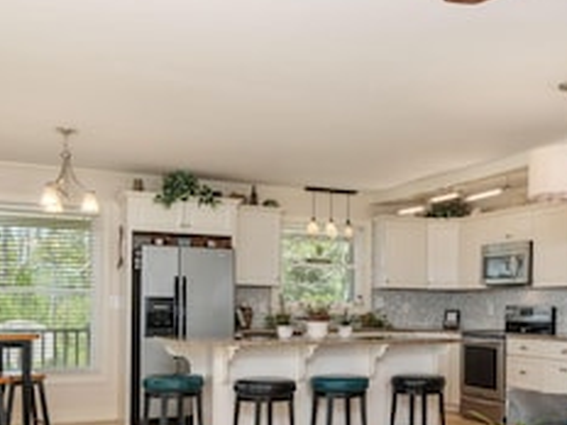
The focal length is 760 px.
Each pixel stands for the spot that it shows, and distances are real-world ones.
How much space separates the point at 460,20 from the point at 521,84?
108cm

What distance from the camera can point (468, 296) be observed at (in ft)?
28.7

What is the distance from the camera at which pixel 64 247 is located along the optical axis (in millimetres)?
7826

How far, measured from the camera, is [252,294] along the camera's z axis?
8.25m

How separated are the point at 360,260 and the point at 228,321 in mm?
1918

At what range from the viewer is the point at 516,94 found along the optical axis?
462 centimetres

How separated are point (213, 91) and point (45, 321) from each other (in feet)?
12.3

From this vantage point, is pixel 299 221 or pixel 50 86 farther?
pixel 299 221

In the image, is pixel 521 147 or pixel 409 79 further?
pixel 521 147

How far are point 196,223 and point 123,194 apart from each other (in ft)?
2.37

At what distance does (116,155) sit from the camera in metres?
7.10

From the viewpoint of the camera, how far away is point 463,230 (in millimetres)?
8447

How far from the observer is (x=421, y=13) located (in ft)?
11.4

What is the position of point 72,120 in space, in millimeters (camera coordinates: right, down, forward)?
(-1452, -615, 5895)

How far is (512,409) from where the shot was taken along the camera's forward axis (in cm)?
424

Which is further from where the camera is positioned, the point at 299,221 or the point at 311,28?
the point at 299,221

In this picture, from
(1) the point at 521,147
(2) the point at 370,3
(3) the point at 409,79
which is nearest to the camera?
(2) the point at 370,3

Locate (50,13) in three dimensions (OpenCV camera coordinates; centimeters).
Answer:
(-100, -86, 378)

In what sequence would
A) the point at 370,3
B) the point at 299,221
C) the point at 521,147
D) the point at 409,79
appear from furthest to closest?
the point at 299,221 > the point at 521,147 > the point at 409,79 > the point at 370,3

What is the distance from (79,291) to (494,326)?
14.4 ft

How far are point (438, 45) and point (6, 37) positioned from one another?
6.98 feet

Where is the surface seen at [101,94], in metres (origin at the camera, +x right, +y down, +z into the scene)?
(-1.08, -0.70, 5.13)

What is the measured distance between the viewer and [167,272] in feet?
24.0
